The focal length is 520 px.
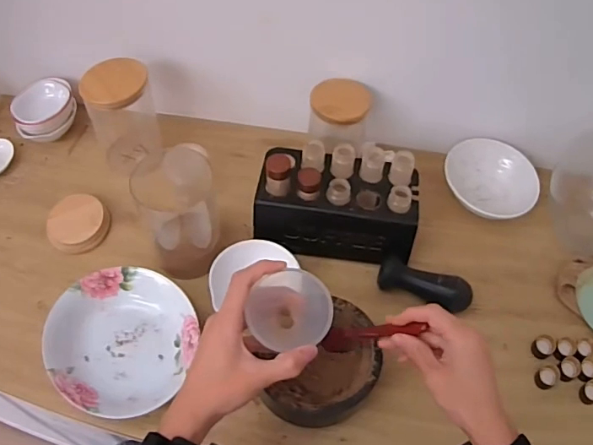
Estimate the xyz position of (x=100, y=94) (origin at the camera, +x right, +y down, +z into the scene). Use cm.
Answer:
(-27.1, -17.1, 66.5)

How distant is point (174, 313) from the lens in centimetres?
61.7

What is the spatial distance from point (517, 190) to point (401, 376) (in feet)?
1.117

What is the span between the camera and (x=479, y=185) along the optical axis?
0.762 m

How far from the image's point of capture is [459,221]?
2.451 ft

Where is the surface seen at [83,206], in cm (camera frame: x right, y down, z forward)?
(-31.1, -1.8, 71.5)

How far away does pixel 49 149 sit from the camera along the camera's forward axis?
0.810 metres

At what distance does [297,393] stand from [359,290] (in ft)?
0.630

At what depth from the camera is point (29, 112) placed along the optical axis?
0.765 meters

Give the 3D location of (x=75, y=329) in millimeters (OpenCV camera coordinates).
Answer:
(-279, 141, 611)

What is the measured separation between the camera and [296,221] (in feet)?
2.167

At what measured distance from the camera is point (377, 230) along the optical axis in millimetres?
652

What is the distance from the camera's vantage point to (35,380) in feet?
1.863

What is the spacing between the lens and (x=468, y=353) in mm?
407

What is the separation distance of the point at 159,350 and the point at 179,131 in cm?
35.0
